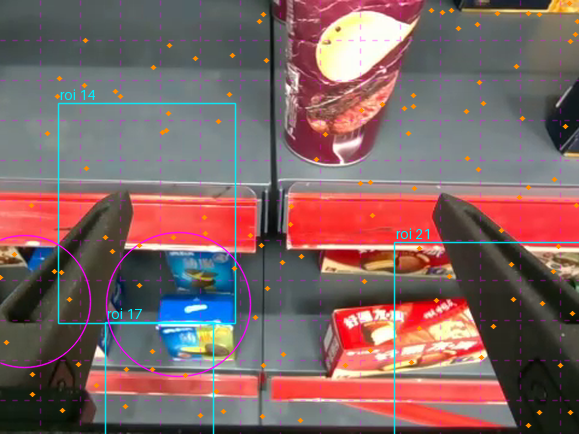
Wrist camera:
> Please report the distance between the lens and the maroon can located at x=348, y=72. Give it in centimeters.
21.6
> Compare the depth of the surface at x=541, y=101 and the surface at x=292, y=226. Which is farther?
surface at x=541, y=101
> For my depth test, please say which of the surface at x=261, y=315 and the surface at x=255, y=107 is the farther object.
surface at x=261, y=315
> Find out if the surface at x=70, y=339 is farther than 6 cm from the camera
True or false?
true
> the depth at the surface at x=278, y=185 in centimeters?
26.2
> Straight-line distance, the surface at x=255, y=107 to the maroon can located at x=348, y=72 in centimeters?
11.1
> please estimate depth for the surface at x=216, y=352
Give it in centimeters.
53.1
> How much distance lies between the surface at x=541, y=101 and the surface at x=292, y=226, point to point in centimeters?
22.4
